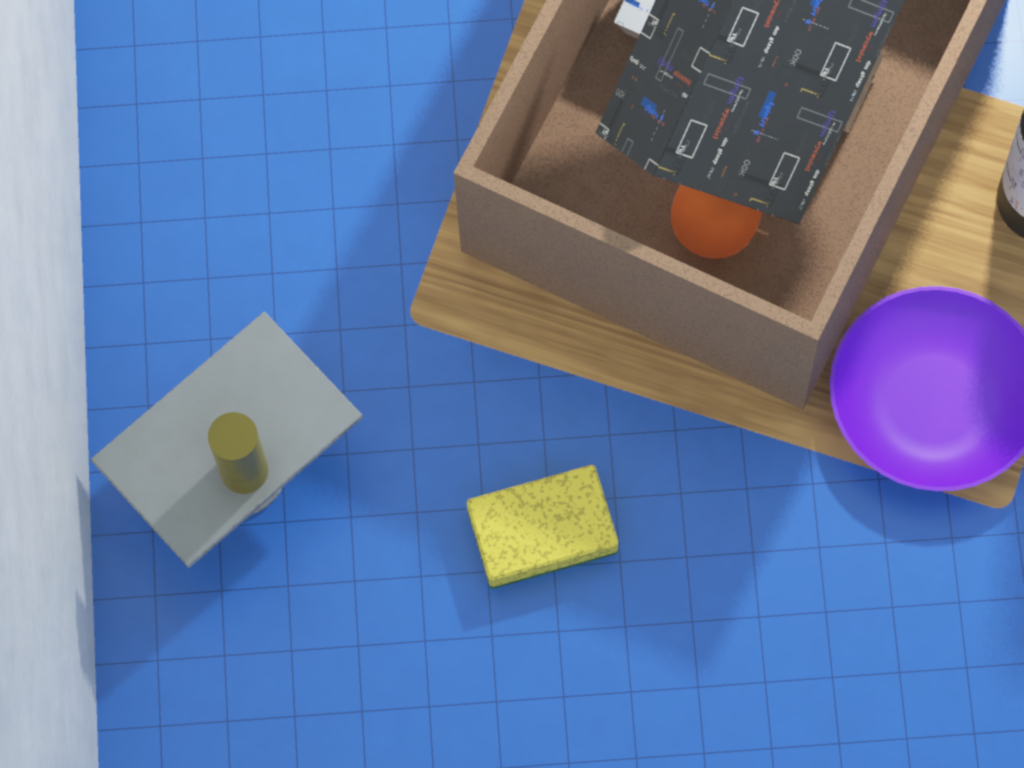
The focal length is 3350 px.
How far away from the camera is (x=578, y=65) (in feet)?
8.89

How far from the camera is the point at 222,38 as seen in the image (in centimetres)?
272.7

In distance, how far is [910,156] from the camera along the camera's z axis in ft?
8.24

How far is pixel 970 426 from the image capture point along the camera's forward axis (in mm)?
2609

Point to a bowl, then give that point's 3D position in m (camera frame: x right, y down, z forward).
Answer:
[932, 388], at (0.329, 0.004, 2.619)

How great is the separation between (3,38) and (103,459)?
369 mm

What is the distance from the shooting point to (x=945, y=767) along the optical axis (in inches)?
99.65

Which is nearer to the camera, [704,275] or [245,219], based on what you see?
[704,275]

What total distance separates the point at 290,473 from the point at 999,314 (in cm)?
56.7

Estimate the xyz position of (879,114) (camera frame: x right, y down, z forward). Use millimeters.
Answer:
(295, -217, 2693)

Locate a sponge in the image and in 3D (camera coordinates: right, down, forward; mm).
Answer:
[542,526], at (23, 109, 2564)

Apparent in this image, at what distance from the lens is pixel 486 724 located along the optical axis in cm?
254.8

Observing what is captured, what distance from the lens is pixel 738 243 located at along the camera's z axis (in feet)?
8.56

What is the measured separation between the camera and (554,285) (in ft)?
8.64

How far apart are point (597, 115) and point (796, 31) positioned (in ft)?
0.92

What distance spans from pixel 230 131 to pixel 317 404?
0.28 metres

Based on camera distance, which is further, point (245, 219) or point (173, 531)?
point (245, 219)

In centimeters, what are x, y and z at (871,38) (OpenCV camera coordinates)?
(26.7, -25.7, 248.9)
